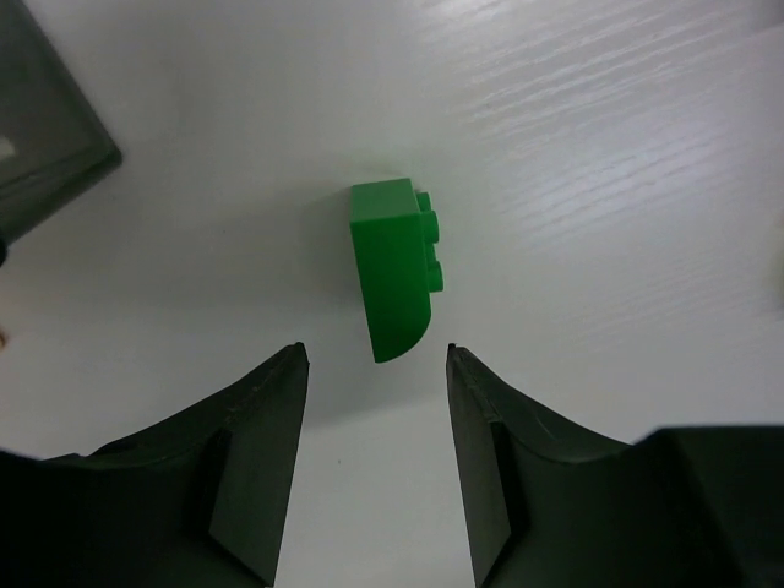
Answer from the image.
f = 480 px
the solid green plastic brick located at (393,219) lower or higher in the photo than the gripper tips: higher
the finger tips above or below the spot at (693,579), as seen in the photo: above
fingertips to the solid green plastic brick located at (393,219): 4 centimetres
